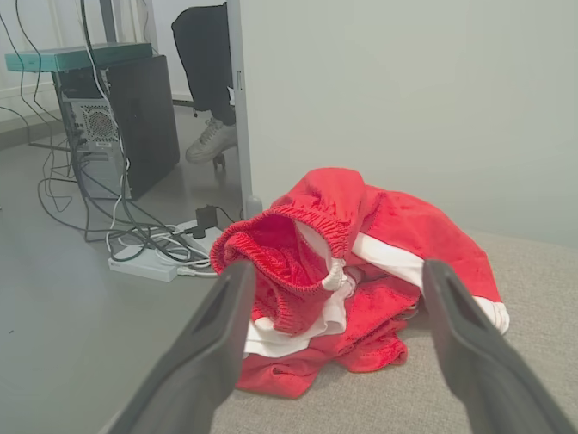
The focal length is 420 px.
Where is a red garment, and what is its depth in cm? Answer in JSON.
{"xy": [339, 244], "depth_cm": 25.6}
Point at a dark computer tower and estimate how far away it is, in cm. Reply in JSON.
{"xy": [136, 79], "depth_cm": 152.6}
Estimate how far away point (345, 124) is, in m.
0.811
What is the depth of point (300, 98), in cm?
81.8
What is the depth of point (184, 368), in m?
0.074
